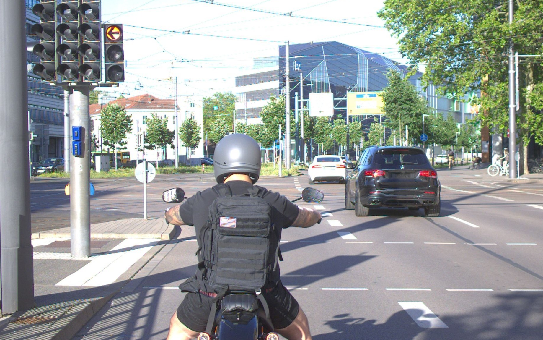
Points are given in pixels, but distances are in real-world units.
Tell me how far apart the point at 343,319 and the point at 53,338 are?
2.85 metres

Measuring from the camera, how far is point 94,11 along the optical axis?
13849 mm

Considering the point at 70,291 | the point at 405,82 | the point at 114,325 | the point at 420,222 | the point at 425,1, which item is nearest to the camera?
the point at 114,325

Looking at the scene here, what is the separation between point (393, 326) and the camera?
899 cm

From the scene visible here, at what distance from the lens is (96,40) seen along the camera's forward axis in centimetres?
1373

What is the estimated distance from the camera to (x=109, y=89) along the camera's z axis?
14.0 meters

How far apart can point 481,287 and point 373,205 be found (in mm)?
10828

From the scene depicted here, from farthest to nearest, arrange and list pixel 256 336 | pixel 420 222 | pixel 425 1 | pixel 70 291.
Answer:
1. pixel 425 1
2. pixel 420 222
3. pixel 70 291
4. pixel 256 336

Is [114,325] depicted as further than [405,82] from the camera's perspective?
No

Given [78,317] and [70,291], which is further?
[70,291]

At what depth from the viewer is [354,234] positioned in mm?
18738

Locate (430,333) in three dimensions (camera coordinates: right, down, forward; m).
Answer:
(1.35, 1.38, 8.60)

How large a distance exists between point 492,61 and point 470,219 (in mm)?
43229

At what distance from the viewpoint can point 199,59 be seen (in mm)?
42227

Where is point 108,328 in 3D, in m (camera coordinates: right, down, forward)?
(-1.40, 1.35, 8.69)

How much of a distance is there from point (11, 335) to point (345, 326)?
2.92 metres

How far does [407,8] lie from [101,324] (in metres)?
60.2

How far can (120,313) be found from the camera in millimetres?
9611

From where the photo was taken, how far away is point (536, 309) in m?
10.1

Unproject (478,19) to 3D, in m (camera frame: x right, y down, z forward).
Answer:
(12.63, -9.08, 61.62)

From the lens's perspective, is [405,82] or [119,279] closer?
[119,279]

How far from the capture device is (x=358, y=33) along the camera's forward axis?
114 feet

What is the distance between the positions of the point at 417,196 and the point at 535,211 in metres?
5.15
